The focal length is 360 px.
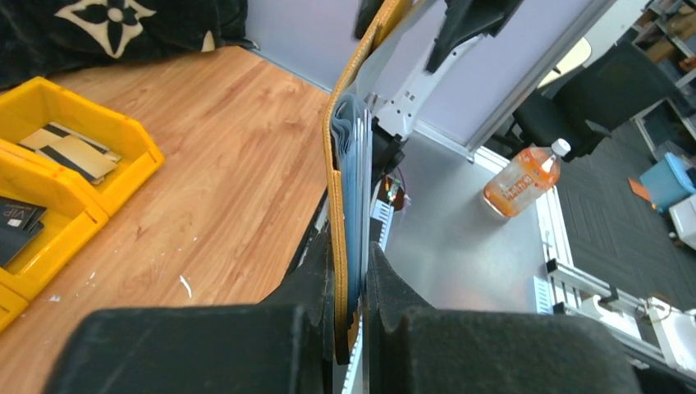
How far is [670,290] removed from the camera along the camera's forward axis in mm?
2527

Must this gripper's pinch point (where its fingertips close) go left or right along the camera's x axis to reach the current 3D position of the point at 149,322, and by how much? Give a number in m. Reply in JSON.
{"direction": "left", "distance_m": 0.019}

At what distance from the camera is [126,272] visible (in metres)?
0.444

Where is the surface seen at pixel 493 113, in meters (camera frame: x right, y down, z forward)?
(0.339, -0.212, 0.859)

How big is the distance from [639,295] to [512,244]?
2.275 m

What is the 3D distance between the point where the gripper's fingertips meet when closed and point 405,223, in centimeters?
55.0

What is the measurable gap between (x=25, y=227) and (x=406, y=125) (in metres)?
0.519

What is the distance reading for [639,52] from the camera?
209.5cm

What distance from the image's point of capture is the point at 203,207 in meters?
0.539

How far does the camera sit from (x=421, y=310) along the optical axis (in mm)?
35

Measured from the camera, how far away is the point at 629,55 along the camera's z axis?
7.007 feet

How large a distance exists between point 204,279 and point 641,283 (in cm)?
298.1

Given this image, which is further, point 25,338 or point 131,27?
point 131,27

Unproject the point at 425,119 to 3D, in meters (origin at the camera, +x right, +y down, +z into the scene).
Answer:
(0.186, -0.212, 0.924)

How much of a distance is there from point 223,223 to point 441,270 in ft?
1.277

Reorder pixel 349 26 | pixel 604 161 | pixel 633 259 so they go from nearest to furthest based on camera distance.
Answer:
1. pixel 349 26
2. pixel 633 259
3. pixel 604 161

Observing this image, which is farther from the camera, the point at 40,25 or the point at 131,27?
the point at 131,27

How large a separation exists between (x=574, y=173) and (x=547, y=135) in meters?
1.179

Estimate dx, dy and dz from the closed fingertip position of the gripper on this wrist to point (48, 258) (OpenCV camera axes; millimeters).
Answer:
(-336, 46, 236)

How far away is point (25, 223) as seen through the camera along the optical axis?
415 millimetres

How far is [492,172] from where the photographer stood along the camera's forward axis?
0.918 m

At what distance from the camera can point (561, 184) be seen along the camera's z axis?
2.806 metres

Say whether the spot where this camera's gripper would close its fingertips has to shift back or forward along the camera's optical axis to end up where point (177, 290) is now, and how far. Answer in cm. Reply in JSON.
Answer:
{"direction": "forward", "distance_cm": 30.7}

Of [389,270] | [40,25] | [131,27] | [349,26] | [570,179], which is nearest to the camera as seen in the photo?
[389,270]

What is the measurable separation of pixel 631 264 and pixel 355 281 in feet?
10.400

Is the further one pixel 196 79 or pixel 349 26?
pixel 349 26

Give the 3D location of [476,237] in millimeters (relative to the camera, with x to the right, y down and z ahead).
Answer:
(258, 78, 749)
